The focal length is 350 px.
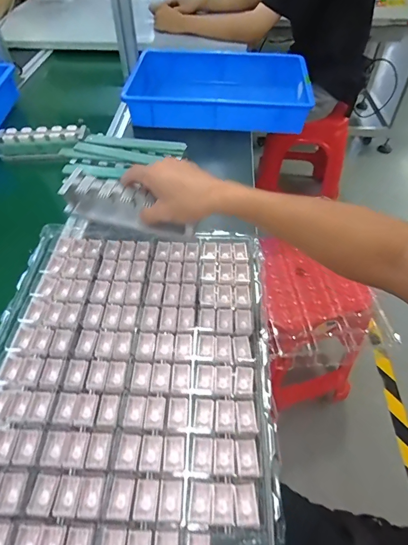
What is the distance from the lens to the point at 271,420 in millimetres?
386

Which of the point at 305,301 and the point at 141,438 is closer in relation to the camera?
the point at 141,438

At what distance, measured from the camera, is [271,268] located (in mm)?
874

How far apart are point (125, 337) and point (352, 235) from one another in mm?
304

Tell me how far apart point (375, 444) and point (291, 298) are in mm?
597

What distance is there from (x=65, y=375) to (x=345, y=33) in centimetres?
139.5

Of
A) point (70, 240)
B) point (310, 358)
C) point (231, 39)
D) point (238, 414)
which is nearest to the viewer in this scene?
point (238, 414)

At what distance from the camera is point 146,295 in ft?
1.67

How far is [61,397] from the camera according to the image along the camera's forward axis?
413mm

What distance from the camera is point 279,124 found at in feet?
2.63

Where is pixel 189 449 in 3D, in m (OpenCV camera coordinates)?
(-0.016, 0.192, 0.381)

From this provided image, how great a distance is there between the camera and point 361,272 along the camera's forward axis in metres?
0.38

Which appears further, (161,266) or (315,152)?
(315,152)

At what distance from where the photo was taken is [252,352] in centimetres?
45.5

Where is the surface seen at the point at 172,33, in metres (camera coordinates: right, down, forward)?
(-0.109, -0.813, 1.197)

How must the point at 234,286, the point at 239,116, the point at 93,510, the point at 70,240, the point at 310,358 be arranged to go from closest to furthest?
the point at 93,510, the point at 234,286, the point at 70,240, the point at 310,358, the point at 239,116

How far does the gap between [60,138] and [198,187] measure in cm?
50.1

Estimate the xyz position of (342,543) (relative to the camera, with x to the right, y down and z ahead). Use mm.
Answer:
(162, 316, 409)

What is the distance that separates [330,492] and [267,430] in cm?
75.2

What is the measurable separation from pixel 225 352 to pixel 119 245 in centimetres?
25.1

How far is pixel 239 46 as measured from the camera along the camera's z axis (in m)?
1.18

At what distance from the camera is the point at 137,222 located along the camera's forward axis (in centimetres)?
49.2

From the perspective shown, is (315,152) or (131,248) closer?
(131,248)
